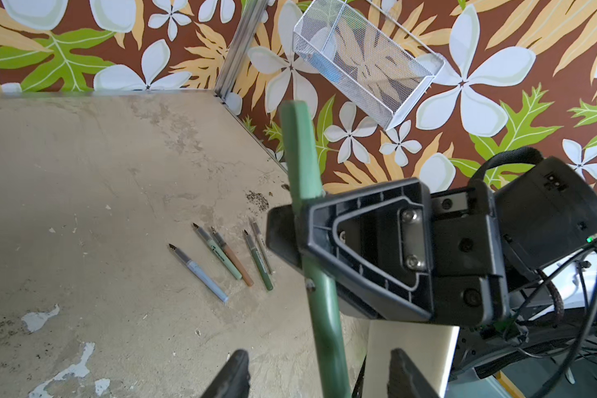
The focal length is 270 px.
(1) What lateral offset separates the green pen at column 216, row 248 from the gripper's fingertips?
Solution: 6.8 in left.
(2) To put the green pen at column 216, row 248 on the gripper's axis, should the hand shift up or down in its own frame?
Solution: Down.
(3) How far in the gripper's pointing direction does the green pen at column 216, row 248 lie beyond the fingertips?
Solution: 13.2 in.
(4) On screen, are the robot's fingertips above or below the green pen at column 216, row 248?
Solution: Below.
